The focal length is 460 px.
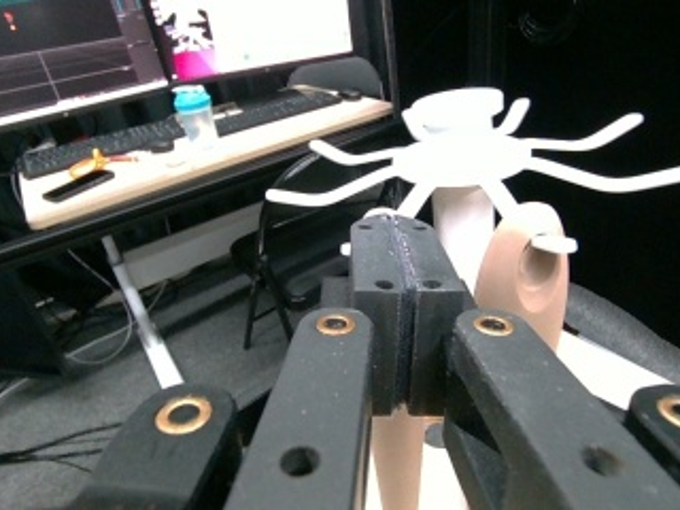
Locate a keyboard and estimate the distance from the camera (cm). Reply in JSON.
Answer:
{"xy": [107, 143], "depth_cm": 133.6}

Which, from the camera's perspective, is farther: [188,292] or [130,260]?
[188,292]

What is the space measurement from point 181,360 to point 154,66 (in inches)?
38.48

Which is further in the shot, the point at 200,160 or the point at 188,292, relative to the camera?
the point at 188,292

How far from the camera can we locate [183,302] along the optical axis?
6.448 feet

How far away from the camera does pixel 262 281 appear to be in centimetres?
126.7

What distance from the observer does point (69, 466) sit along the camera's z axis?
1341mm

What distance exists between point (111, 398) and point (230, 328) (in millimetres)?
454

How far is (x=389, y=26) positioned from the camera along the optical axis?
1.104m

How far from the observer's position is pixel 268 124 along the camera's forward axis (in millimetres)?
1416

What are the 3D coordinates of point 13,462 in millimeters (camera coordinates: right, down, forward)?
(-953, 606, 1375)

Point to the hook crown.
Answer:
(470, 160)

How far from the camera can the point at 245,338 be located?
159.7 cm

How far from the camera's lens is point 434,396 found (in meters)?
0.092

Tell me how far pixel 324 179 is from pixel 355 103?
0.521 m

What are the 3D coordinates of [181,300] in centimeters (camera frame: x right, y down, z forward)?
(-66.8, 19.3, 197.7)

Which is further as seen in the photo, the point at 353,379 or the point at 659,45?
the point at 659,45

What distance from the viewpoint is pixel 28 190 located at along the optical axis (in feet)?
3.748

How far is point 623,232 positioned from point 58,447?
1759mm
